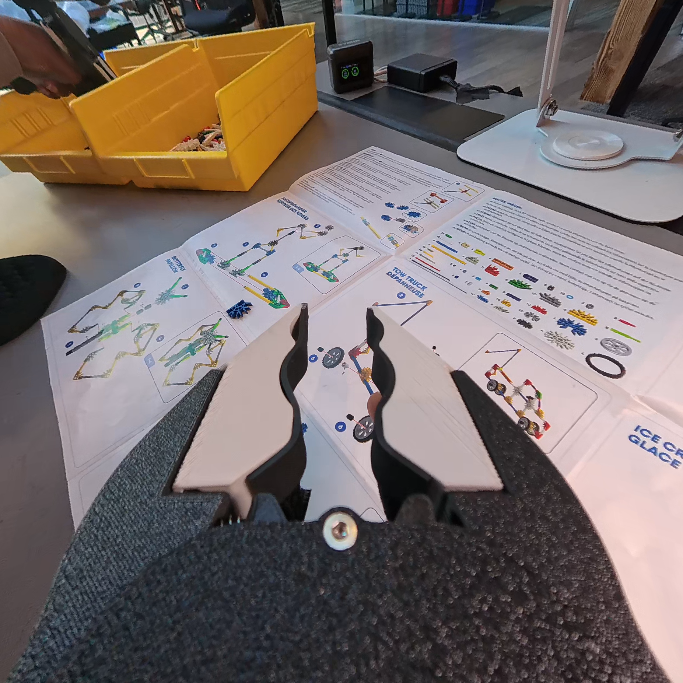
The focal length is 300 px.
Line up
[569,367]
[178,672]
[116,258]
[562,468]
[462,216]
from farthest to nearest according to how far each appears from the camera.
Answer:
[116,258], [462,216], [569,367], [562,468], [178,672]

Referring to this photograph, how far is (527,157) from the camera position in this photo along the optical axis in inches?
12.93

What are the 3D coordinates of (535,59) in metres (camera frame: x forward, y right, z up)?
(2.387, 1.555, 2.262)

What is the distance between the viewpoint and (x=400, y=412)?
8.1cm

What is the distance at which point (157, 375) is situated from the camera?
0.23 metres

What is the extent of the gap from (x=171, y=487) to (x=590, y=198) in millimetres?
376

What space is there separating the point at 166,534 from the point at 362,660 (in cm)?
3.9

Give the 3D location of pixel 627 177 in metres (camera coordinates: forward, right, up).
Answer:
(0.284, 0.272, 0.156)

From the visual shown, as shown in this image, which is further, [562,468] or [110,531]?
[562,468]

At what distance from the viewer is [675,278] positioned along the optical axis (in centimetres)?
21.6

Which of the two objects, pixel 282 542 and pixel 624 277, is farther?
pixel 624 277

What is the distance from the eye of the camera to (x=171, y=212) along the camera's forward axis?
1.226ft

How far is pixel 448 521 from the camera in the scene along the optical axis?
0.208 feet

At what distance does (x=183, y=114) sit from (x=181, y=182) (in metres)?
0.20

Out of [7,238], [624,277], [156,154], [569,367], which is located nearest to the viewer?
[569,367]

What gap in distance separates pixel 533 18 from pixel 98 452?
494.1cm

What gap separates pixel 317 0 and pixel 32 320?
19.871 feet

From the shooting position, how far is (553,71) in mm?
319

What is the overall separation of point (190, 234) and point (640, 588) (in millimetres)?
431

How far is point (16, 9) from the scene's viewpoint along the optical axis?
1.51 meters

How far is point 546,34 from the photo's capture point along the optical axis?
2743 mm

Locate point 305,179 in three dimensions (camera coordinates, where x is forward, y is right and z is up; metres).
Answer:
(0.371, -0.045, 0.203)
